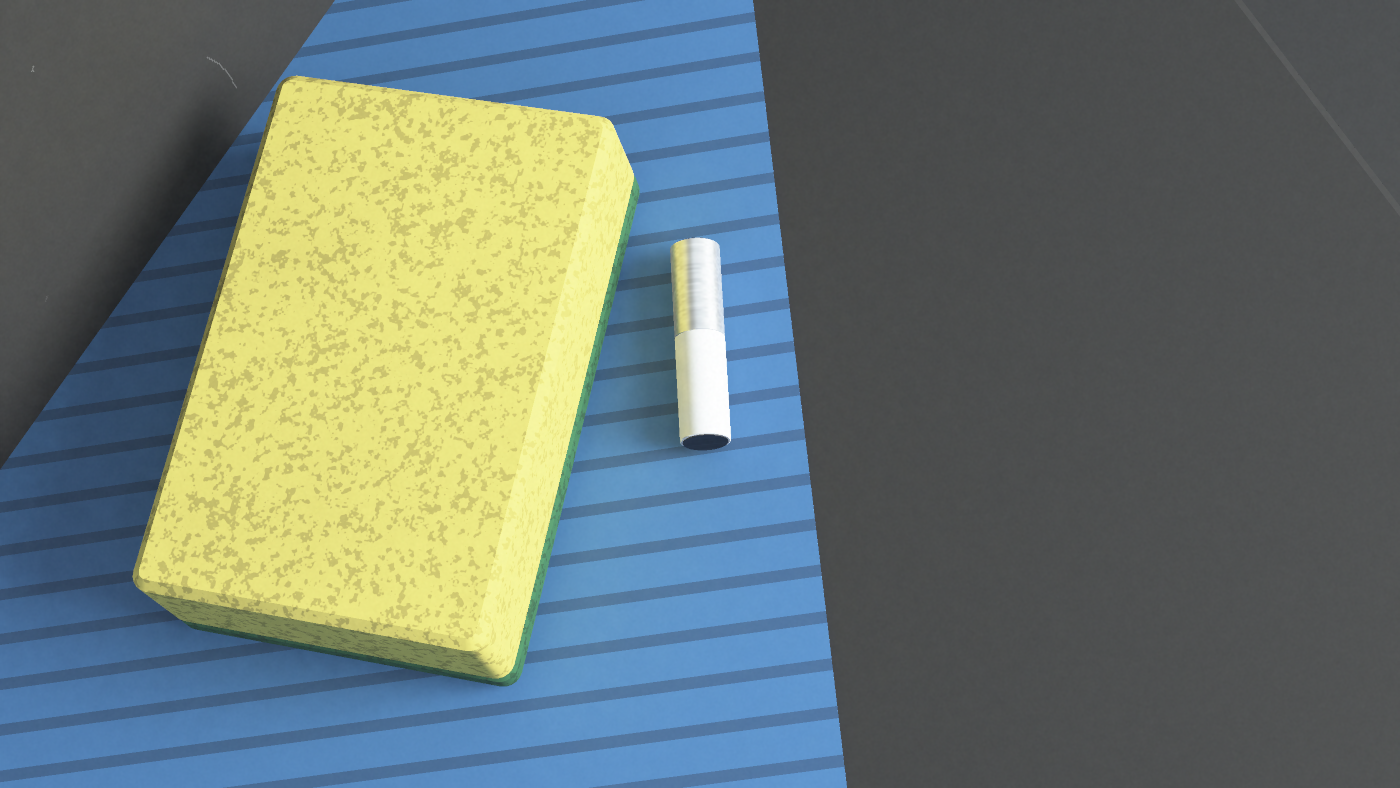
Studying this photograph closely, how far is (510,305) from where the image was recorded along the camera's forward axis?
0.51 meters

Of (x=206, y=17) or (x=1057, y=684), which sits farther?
(x=206, y=17)

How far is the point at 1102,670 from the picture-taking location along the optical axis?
50.1 centimetres

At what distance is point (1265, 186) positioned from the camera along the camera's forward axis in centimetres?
53.0

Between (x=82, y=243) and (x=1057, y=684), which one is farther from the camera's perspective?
(x=82, y=243)

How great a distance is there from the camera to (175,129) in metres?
0.55

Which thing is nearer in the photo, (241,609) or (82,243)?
(241,609)

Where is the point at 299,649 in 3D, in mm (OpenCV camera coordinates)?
(-83, 53, 528)

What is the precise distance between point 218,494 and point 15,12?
10.1 centimetres

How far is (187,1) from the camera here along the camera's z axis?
52.9 centimetres

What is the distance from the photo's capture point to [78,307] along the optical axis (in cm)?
54.9

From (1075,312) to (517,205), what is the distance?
4.60 inches

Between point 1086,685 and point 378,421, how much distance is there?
149mm

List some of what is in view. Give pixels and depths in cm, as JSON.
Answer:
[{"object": "battery", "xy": [700, 344], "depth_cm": 52.6}]

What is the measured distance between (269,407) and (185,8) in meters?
0.09

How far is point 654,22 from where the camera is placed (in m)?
0.56

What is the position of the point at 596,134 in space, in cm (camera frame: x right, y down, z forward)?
(-2.1, -5.3, 52.1)

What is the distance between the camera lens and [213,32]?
54.3 centimetres
